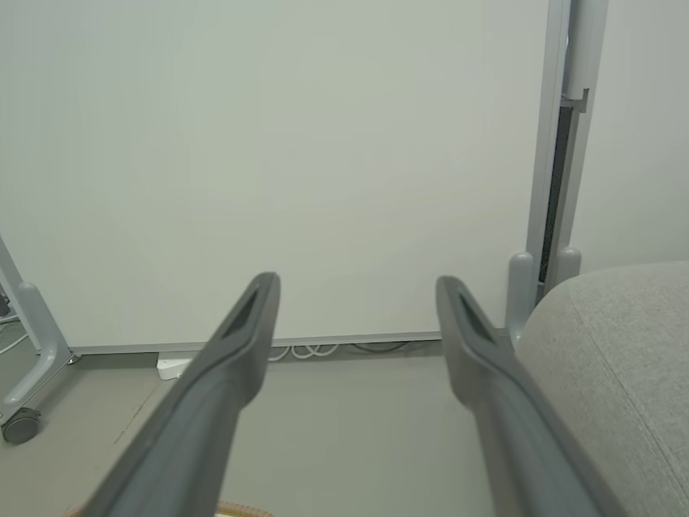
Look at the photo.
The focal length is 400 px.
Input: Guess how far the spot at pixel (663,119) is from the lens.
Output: 56.2 cm
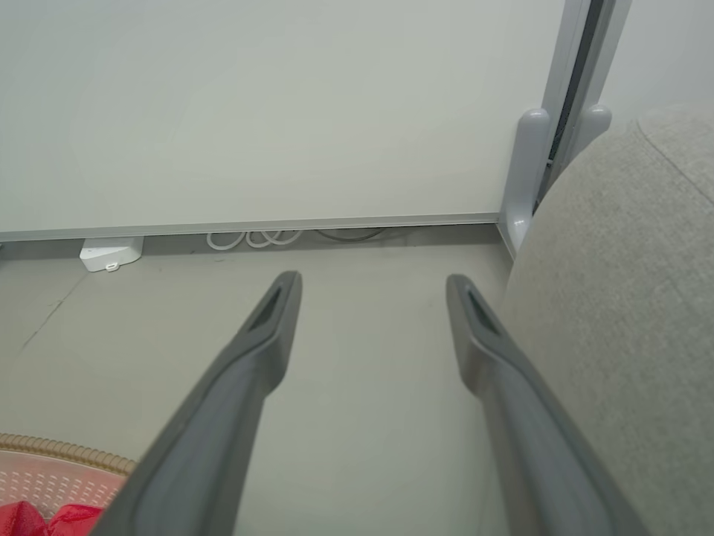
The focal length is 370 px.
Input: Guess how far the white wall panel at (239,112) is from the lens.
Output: 47.3 cm
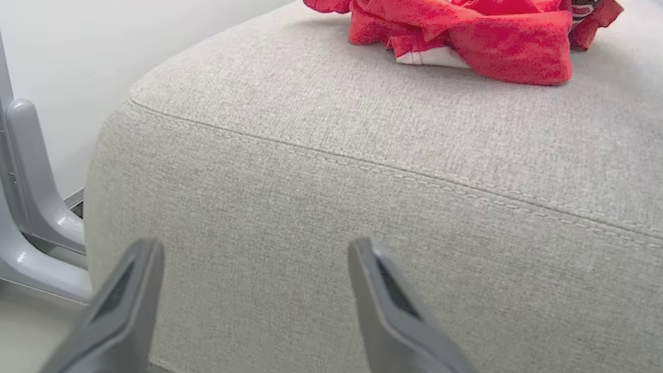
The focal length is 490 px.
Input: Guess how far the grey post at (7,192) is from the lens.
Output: 54.6 cm
